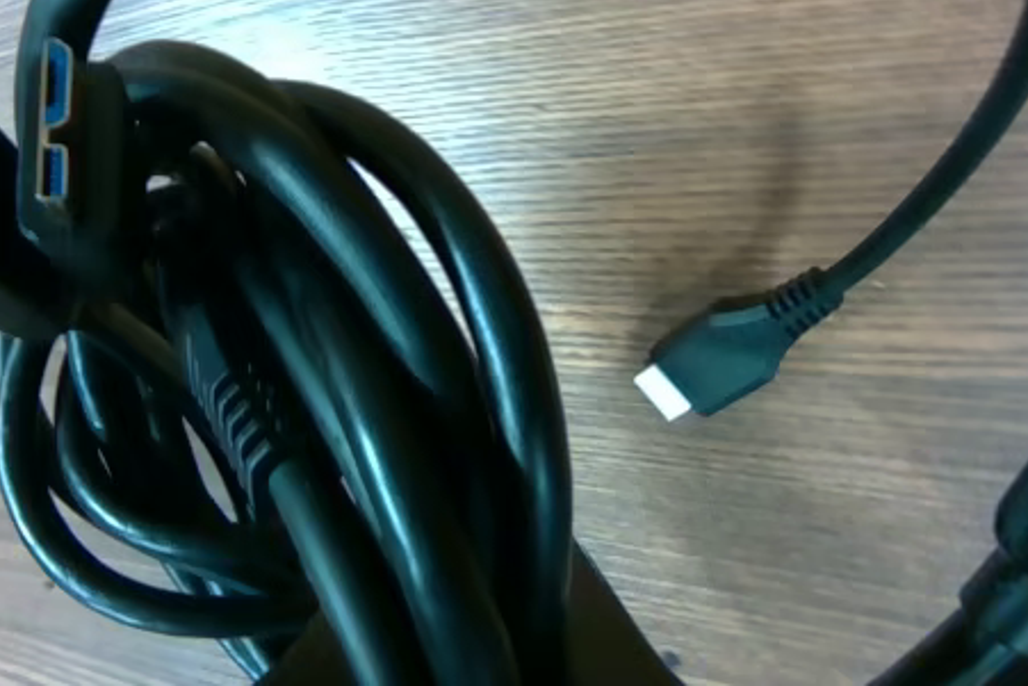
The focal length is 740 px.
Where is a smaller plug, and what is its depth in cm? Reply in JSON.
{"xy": [712, 363], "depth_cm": 17.0}
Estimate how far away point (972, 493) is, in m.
0.159
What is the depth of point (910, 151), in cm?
15.6
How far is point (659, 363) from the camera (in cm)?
17.7
